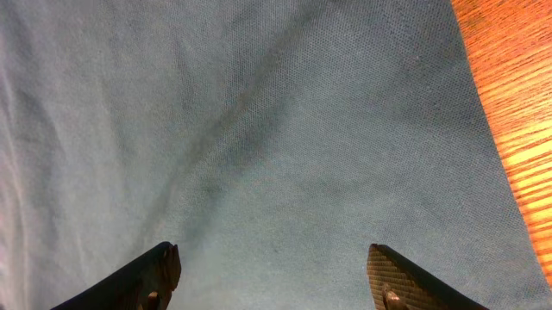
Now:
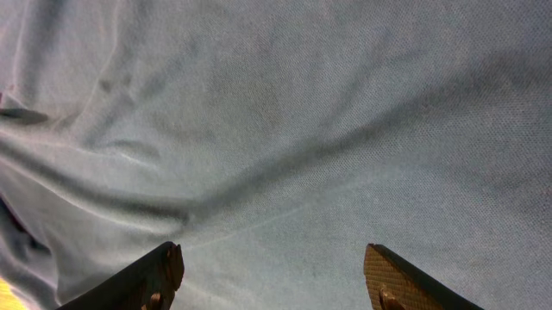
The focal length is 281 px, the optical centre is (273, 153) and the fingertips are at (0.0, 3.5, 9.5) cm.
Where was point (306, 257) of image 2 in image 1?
[261, 237]
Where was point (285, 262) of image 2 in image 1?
[247, 248]
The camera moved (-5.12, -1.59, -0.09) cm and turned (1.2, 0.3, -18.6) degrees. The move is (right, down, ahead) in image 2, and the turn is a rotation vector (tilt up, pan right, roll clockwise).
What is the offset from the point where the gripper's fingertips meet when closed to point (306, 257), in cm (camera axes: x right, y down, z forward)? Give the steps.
Match in image 1: (261, 237)
Lens distortion: small
With the camera's turn undone = (261, 237) rotated by (-1.2, -0.3, 18.6) degrees = (232, 235)
Shift in x = 232 - 306 = -74 px
Pixels from centre = 232 - 273 = -41 px
Depth = (focal length * move right - pixels from centre * move ahead) / shift = (281 * (-5.12) - (-41) * (-0.09)) / (-74) = (-1438.72 - 3.69) / (-74) = -1442.41 / (-74) = 19.5 cm
Right of the camera = (x - centre x) * depth / focal length = (306 - 273) * 19.5 / 281 = 2.3 cm
Down from the camera = (y - centre y) * depth / focal length = (257 - 153) * 19.5 / 281 = 7.2 cm
Offset = (right, down, depth) - fingertips = (2.3, 7.2, 19.5) - (0.0, 3.5, 9.5) = (2.3, 3.7, 10.0) cm
Between the fingers? no
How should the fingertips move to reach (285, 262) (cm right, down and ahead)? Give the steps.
Match in image 1: (247, 248)
Lens distortion: small
With the camera's turn undone = (247, 248) rotated by (-1.2, -0.3, 18.6) degrees = (215, 241)
Shift in x = 215 - 285 = -70 px
Pixels from centre = 215 - 273 = -58 px
Depth = (focal length * move right - pixels from centre * move ahead) / shift = (281 * (-5.12) - (-58) * (-0.09)) / (-70) = (-1438.72 - 5.22) / (-70) = -1443.94 / (-70) = 20.6 cm
Right of the camera = (x - centre x) * depth / focal length = (285 - 273) * 20.6 / 281 = 0.9 cm
Down from the camera = (y - centre y) * depth / focal length = (262 - 153) * 20.6 / 281 = 8.0 cm
Offset = (right, down, depth) - fingertips = (0.9, 8.0, 20.6) - (0.0, 3.5, 9.5) = (0.9, 4.5, 11.1) cm
Between the fingers? no
